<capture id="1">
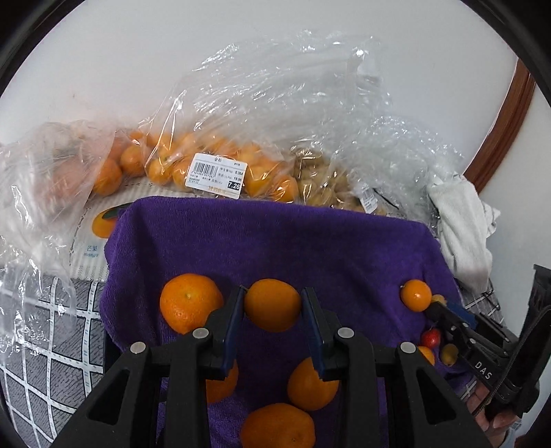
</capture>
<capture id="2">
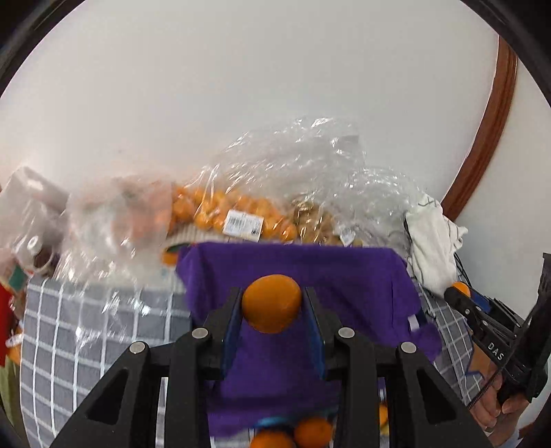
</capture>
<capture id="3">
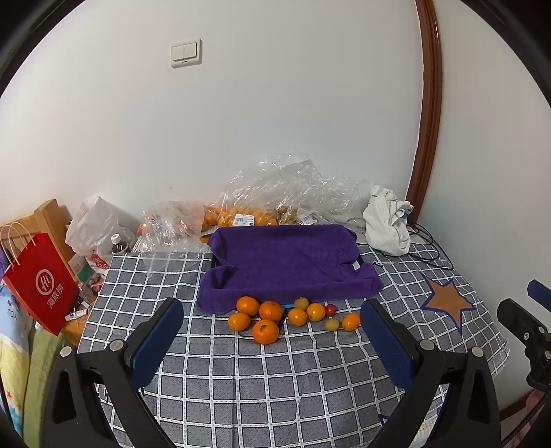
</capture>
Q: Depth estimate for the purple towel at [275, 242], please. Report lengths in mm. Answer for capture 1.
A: Roughly 179 mm.
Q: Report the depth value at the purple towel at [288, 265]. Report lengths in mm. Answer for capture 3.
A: 472 mm, roughly.
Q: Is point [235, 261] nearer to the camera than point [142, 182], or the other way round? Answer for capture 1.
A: The nearer one is point [235, 261].
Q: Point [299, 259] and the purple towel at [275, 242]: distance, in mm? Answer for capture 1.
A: They're about 26 mm apart.
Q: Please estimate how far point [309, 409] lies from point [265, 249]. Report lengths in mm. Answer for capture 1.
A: Estimated: 127 mm.
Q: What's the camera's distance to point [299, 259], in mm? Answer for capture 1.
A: Depth: 183 mm.
